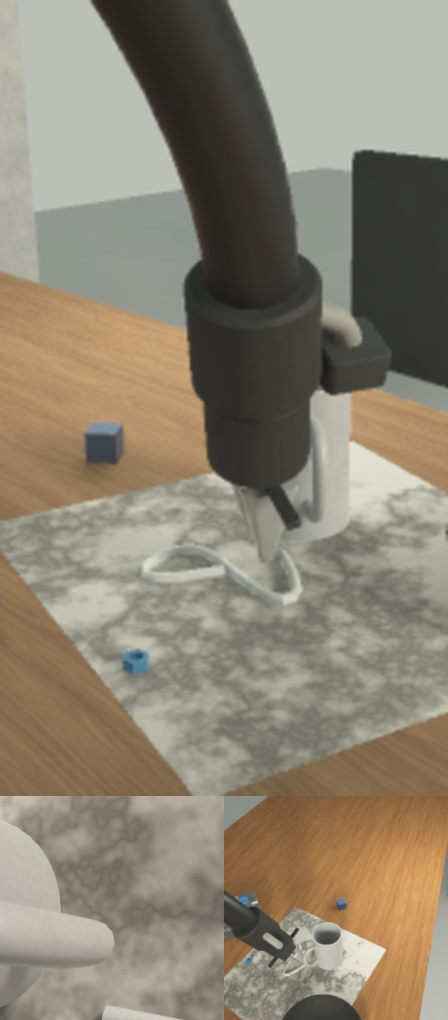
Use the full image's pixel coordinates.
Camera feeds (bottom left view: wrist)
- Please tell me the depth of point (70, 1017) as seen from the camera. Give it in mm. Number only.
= 145
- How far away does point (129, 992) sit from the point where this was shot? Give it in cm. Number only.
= 13.9
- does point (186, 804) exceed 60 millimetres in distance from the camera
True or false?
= true
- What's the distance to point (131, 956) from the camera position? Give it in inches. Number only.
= 5.5
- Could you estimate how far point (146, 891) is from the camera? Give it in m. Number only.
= 0.141
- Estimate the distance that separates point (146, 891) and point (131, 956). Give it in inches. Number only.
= 0.8
